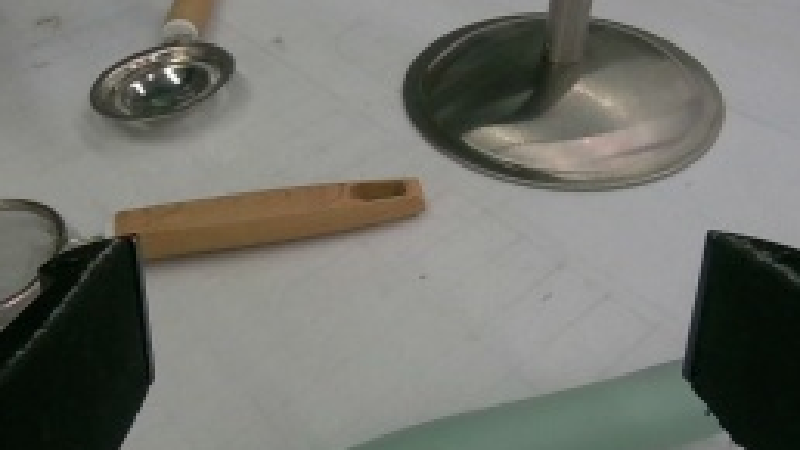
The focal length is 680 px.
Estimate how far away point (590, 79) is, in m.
0.317
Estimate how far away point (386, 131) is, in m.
0.313
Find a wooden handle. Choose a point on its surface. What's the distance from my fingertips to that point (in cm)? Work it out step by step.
Where the fingertips would meet: at (400, 292), depth ≈ 11.2 cm
Wooden handle: at (262, 218), depth ≈ 25.3 cm
Forward = object depth − fingertip depth = 25.3 − 11.2 = 14.1 cm
Right of the fingertips ≈ -4.0 cm
Down from the fingertips ≈ -1.7 cm
Total distance = √(forward² + right² + down²) = √(14.1² + (-4.0)² + (-1.7)²) = 14.8 cm
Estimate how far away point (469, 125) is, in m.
0.302
